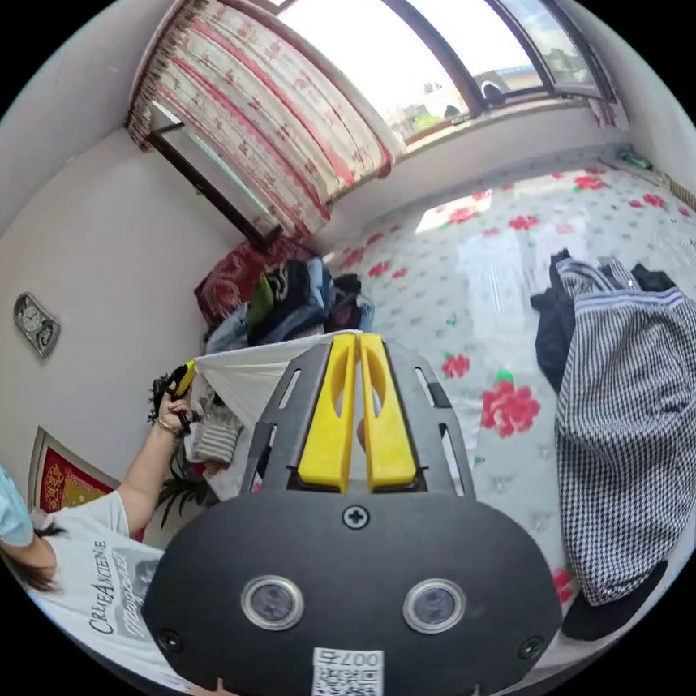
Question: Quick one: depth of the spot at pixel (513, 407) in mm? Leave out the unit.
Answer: 379

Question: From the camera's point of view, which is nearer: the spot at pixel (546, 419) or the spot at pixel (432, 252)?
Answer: spot at pixel (546, 419)

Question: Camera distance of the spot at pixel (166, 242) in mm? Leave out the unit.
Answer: 1295

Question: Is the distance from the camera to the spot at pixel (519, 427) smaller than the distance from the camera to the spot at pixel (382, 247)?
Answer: Yes.

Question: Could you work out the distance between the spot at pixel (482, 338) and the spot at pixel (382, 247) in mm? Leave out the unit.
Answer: 832

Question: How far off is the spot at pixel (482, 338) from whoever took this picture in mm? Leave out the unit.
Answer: 512

